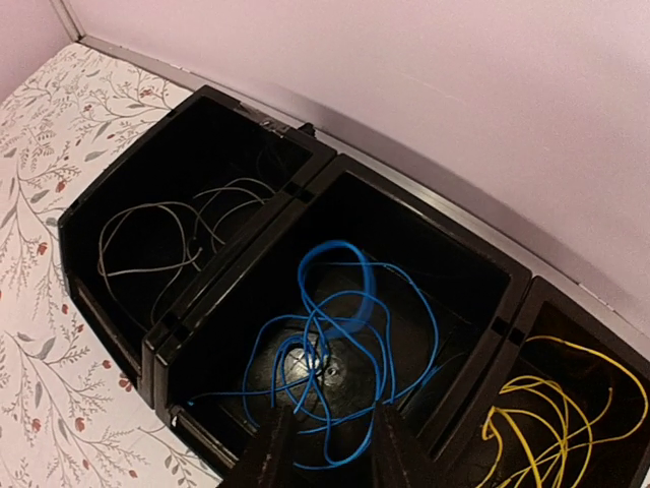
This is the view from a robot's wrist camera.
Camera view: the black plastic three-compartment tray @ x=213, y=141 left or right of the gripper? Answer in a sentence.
In this image, the black plastic three-compartment tray @ x=213, y=141 sits on the gripper's left.
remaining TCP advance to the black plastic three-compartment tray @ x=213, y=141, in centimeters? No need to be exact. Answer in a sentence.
The approach depth from the fingertips to the black plastic three-compartment tray @ x=213, y=141 is about 20 centimeters.
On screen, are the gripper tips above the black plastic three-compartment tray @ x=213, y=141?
No.
